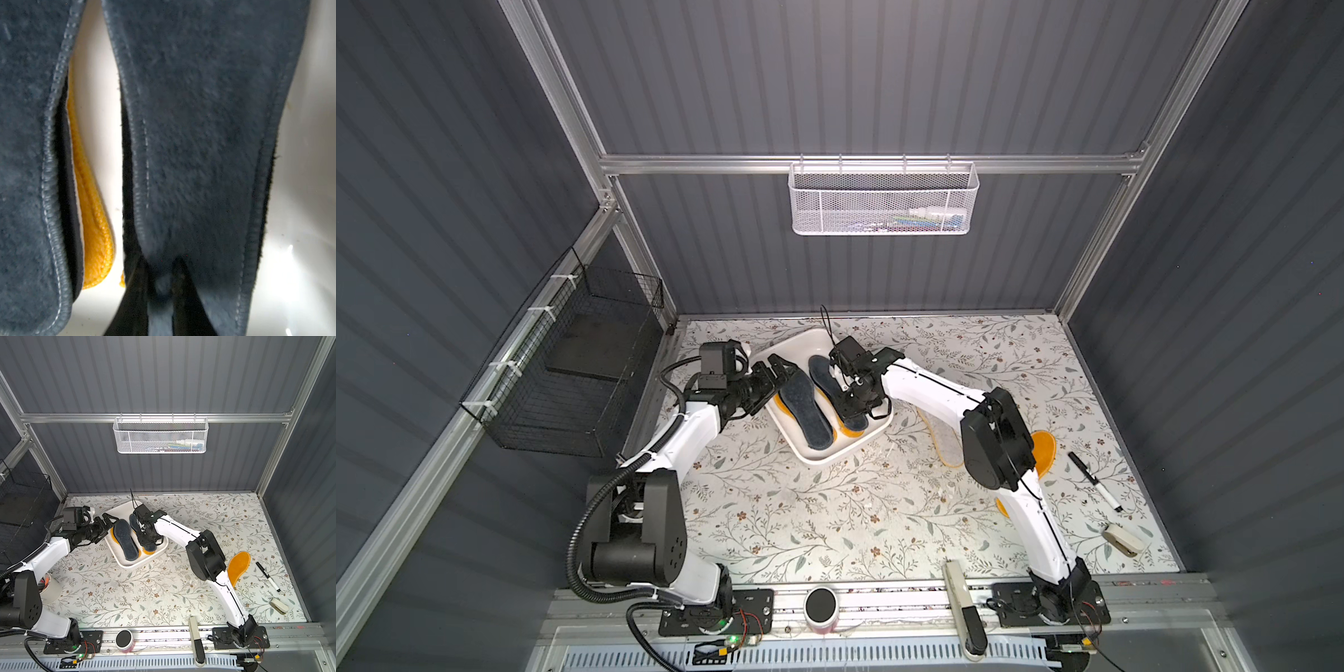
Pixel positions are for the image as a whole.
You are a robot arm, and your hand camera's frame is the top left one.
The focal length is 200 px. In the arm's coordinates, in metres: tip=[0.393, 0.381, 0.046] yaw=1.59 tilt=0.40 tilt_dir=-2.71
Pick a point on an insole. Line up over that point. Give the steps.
Insole: at (195, 130)
Going straight down, the gripper lands at: (164, 266)
Gap right in the image ≈ 0.013 m
Gap up in the image ≈ 0.060 m
Image right, in the arm's axes = (cos(yaw), sin(yaw)) = (cos(1.59), sin(1.59)) = (-0.019, 1.000)
Image up, in the arm's axes = (-sin(yaw), cos(yaw)) = (-1.000, -0.019)
Move = gap right * image right + gap up * image up = 0.013 * (-0.019, 1.000) + 0.060 * (-1.000, -0.019) = (-0.060, 0.012) m
Target = tip + move = (0.393, 0.381) + (-0.060, 0.012) = (0.333, 0.393) m
Length of the move = sqrt((-0.060)^2 + 0.012^2) = 0.061 m
Lined up to begin with (within 0.02 m)? 0.061 >= 0.02, so no
